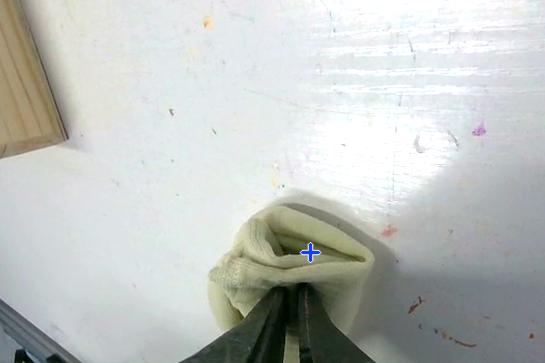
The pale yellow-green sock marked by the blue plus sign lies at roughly 15 centimeters from the camera.
